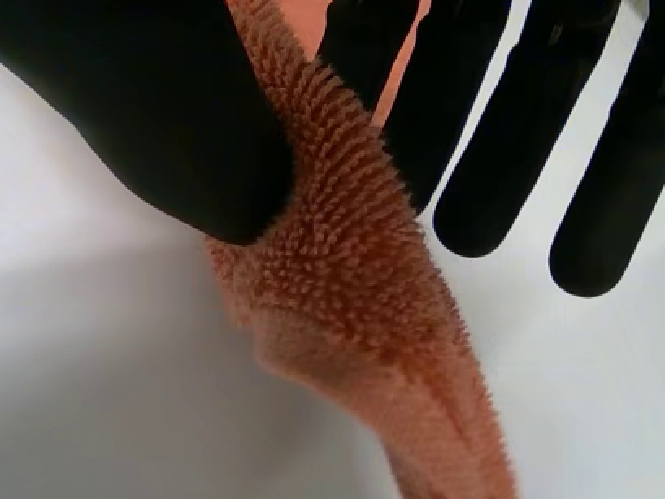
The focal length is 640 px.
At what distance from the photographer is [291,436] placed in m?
0.161

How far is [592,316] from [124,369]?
18.6 centimetres

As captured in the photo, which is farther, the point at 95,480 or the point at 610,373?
the point at 610,373

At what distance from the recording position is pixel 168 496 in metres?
0.143

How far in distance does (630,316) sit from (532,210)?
63 millimetres

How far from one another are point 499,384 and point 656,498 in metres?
0.070

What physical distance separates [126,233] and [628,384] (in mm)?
192

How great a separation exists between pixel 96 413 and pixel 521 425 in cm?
13.1

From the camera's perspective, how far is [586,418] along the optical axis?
0.220m

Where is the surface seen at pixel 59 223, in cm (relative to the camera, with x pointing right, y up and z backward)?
(-6.8, 0.6, -16.7)

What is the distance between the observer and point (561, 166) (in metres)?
0.320

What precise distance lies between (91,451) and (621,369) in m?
0.196

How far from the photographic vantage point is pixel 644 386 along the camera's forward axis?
245 mm

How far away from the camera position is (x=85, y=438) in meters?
0.143

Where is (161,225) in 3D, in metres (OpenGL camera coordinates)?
(-0.046, 0.006, -0.178)

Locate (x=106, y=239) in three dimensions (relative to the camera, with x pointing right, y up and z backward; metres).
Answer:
(-0.058, 0.002, -0.170)

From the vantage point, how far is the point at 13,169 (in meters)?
0.170

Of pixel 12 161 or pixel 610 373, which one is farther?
pixel 610 373

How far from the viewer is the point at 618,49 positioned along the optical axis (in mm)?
505

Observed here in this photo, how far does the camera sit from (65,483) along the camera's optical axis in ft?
0.450

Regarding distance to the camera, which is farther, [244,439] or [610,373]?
[610,373]
